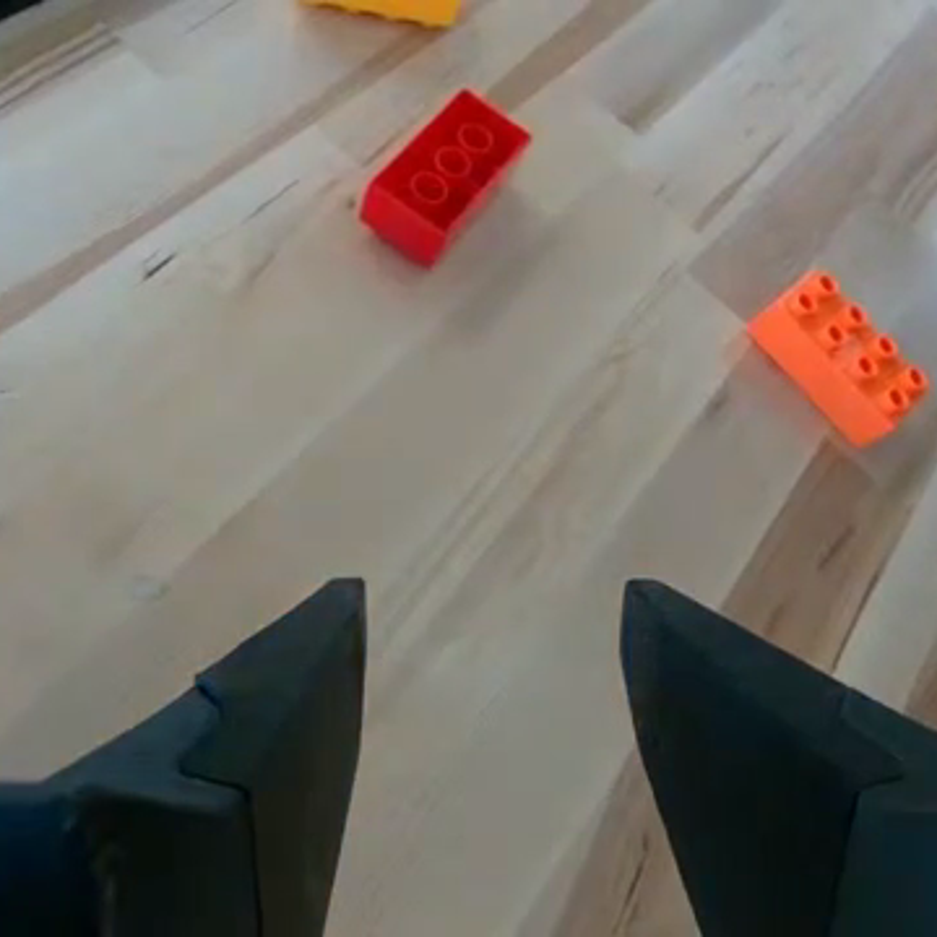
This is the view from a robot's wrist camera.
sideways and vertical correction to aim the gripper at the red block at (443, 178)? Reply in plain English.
Approximately 0.6 centimetres left and 5.3 centimetres up.
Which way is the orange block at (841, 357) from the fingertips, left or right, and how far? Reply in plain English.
That's 14.3 centimetres right.
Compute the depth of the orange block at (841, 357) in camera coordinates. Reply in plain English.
I'd say 31.5 centimetres.
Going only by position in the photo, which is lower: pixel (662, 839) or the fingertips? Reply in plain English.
Pixel (662, 839) is lower in the photo.
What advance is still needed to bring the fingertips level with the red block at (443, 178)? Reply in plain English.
It's 21.4 centimetres.
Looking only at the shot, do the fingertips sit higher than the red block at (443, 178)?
No.
